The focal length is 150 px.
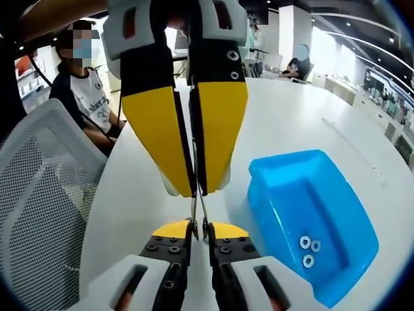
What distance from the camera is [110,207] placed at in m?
0.158

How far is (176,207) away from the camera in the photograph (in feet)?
0.546

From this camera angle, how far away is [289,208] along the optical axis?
0.514ft

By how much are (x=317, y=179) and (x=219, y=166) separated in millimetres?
173

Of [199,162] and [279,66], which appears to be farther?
[279,66]

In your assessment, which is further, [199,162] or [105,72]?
[105,72]

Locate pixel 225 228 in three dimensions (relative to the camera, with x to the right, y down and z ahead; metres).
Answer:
(0.013, 0.051, 0.094)

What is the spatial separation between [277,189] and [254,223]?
0.056m

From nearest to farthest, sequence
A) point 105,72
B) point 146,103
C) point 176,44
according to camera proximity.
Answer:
1. point 146,103
2. point 176,44
3. point 105,72

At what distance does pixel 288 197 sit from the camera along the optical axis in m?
0.169

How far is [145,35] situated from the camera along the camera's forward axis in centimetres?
5.6

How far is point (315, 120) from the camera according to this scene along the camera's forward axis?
1.139 feet

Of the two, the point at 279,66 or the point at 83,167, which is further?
the point at 279,66

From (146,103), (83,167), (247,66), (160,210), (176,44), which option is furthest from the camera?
(247,66)

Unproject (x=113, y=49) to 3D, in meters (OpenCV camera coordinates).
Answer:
(-0.050, -0.058, 0.054)

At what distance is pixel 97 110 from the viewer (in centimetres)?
59.2

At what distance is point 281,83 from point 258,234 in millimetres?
753

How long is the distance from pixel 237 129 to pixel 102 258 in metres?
0.186

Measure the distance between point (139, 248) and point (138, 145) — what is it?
0.187 m

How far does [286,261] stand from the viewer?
0.279ft

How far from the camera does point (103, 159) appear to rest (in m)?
0.223

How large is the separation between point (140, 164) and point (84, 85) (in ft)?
2.199

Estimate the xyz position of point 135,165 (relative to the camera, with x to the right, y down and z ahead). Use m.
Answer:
(-0.114, 0.017, 0.218)
